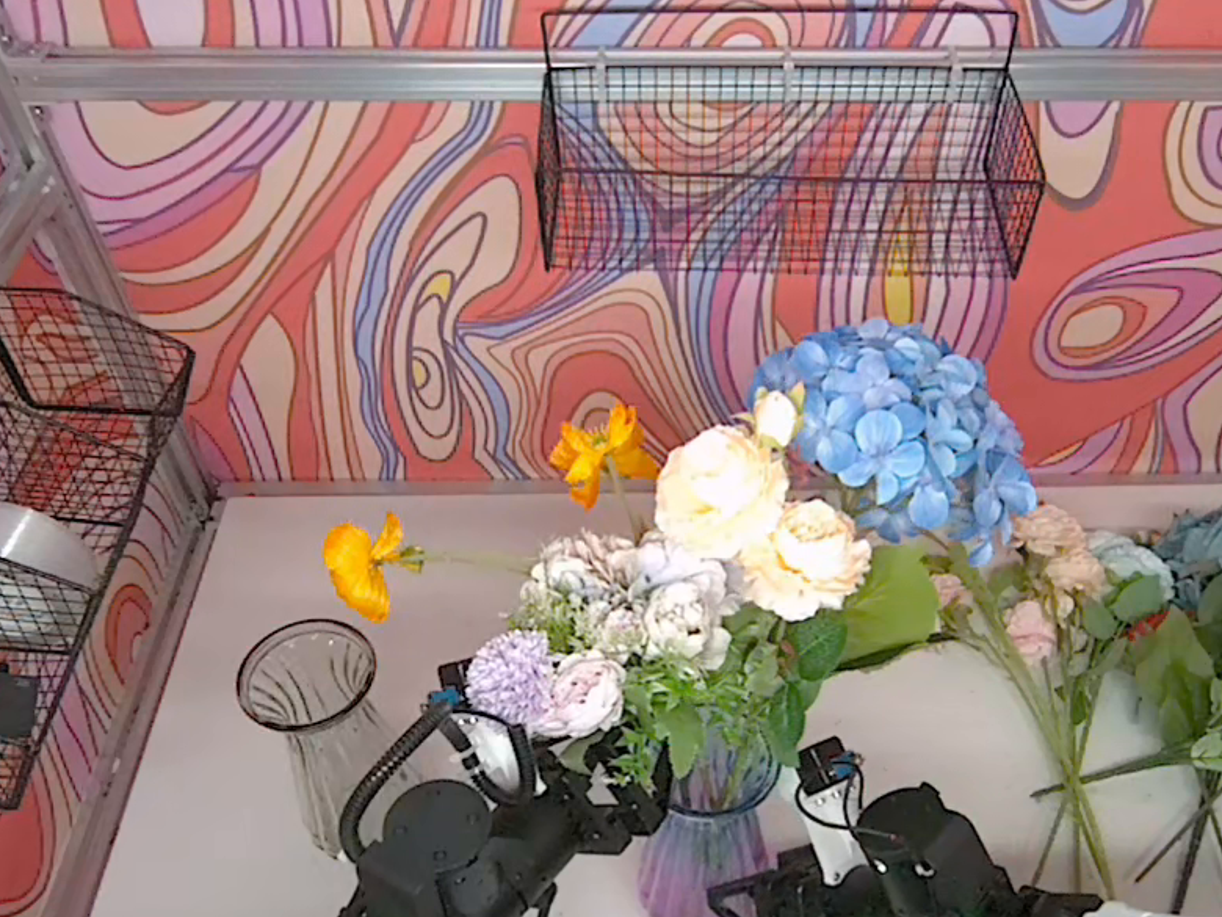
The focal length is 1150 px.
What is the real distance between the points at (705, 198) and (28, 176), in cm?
56.5
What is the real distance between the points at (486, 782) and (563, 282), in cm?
58.6
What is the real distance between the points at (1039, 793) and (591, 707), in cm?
50.5
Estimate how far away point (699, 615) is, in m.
0.686
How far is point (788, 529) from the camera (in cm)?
65.1
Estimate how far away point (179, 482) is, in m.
1.225
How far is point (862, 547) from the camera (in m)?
0.665
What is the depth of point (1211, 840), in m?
0.957
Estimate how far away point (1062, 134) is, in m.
1.008
